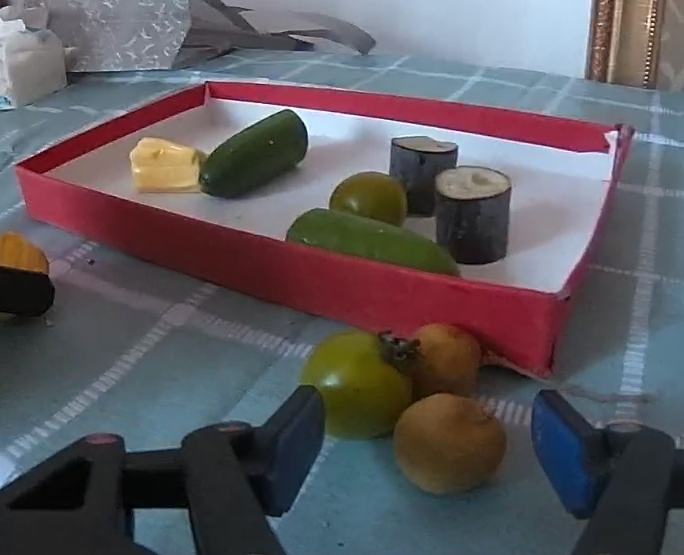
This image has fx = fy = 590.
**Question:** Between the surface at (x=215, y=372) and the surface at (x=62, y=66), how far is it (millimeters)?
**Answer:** It comes to 584 mm.

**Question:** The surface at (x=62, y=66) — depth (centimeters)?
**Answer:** It's roughly 63.5 cm from the lens.

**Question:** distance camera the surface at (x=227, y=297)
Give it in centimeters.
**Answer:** 25.9 cm.

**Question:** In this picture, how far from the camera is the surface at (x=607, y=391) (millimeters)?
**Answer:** It's about 194 mm away.

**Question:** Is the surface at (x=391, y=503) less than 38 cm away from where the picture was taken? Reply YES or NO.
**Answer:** YES

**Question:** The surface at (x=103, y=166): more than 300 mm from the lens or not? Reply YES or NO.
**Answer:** YES

